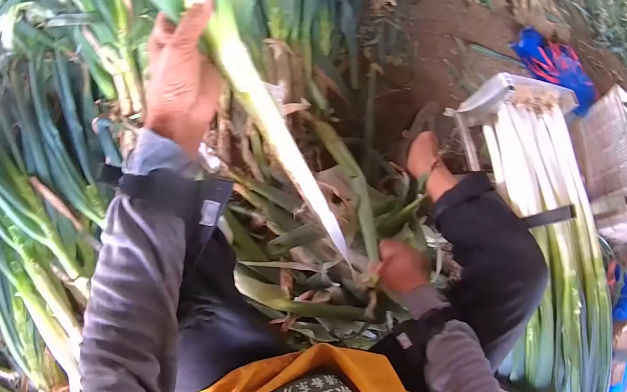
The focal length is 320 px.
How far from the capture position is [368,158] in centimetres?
80.6

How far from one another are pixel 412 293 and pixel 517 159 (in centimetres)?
40.4

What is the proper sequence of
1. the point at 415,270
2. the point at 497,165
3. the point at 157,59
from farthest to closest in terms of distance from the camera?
the point at 497,165 → the point at 415,270 → the point at 157,59

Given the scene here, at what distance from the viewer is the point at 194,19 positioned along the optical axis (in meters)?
0.246

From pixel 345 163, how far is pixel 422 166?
0.212m

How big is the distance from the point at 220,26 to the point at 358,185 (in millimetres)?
485

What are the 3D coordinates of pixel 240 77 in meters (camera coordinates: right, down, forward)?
(-0.071, -0.125, 0.316)

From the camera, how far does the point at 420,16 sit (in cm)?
105.1

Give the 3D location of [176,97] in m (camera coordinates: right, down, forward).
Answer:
(-0.118, -0.090, 0.259)

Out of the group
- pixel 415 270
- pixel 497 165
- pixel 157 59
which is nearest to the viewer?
pixel 157 59

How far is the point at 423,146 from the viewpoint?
31.39 inches

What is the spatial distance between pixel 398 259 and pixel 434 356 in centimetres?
17.2

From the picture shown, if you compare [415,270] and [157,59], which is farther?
[415,270]

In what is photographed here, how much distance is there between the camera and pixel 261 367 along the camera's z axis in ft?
1.230

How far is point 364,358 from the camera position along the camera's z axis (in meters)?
0.410

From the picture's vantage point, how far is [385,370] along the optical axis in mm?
401

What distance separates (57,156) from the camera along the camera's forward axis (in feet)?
1.932

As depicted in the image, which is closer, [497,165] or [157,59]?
[157,59]

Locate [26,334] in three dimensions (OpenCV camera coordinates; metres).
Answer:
(-0.678, 0.337, 0.495)

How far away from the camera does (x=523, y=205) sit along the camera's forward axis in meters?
0.587

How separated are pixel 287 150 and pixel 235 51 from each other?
5.71 inches

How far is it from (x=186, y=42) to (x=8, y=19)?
960 mm
